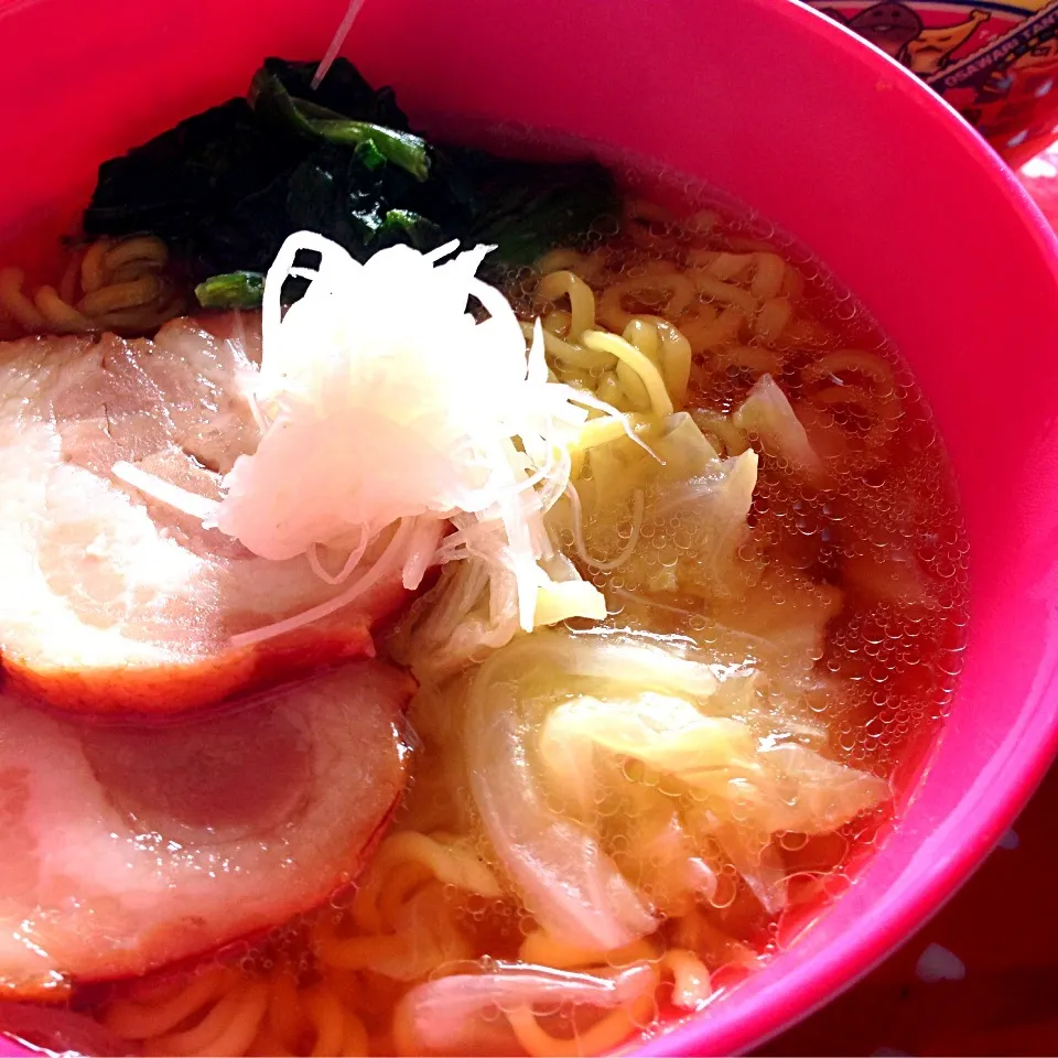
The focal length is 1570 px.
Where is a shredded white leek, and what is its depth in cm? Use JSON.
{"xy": [401, 434], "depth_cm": 19.4}
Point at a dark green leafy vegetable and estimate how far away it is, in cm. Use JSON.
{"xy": [331, 186], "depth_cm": 23.0}
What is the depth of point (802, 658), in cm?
20.7
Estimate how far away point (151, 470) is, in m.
0.21
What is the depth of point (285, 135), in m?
0.23
